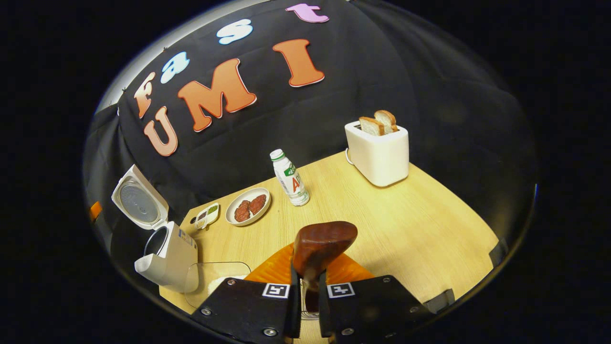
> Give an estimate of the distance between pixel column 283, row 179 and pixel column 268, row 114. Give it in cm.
39.1 centimeters
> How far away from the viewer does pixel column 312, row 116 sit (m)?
0.645 meters
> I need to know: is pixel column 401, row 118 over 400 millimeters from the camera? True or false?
true
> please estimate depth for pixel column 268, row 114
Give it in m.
0.618 meters
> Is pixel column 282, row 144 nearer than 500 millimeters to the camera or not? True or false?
false
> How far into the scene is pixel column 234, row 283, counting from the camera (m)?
0.061 meters
